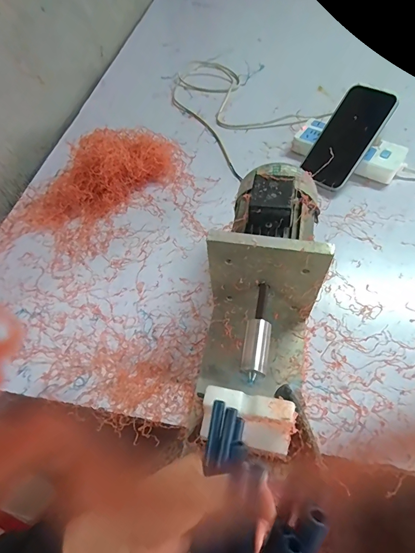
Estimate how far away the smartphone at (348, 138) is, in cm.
51.0
